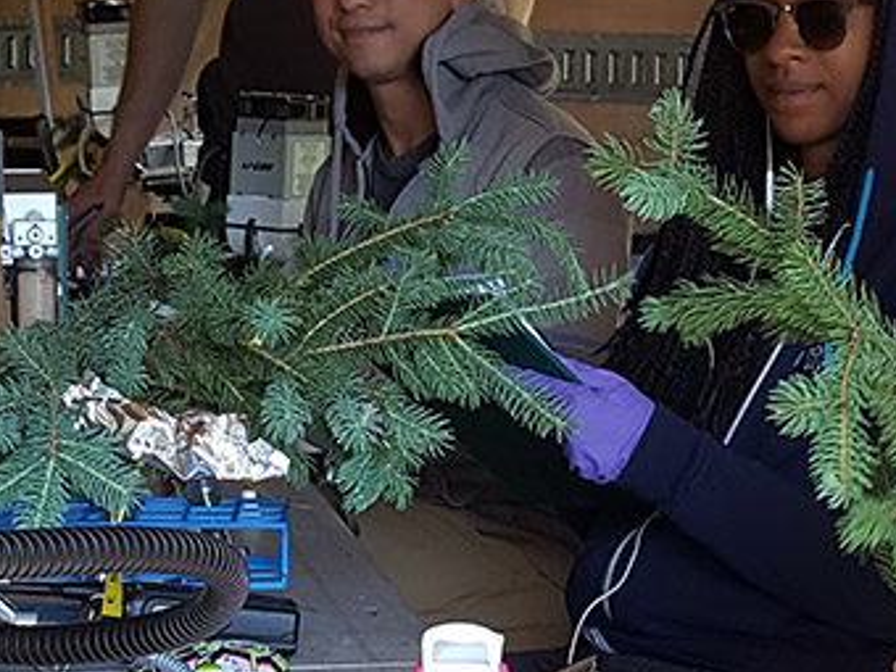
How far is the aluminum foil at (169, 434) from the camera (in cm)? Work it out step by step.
Opposite edges: (63, 404), (290, 464)
Real size ≈ 20.8 cm
Size in the image = √((290 − 63)² + (464 − 404)²) = 235 px
Focal length ≈ 2270 px
Distance = focal length × real size / size in the image = 2270 × 20.8 / 235 = 200.9 cm
